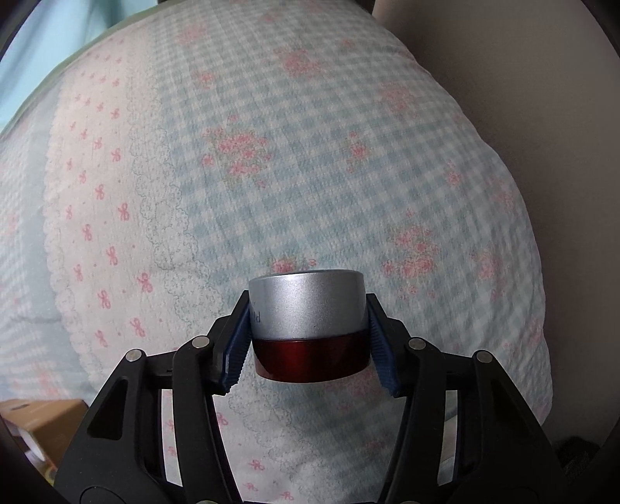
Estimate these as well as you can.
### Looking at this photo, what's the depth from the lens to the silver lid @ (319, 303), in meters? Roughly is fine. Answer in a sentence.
The silver lid @ (319, 303) lies at roughly 0.08 meters from the camera.

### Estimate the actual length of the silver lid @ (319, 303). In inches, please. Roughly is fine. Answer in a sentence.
The span of the silver lid @ (319, 303) along its longest direction is 2 inches.

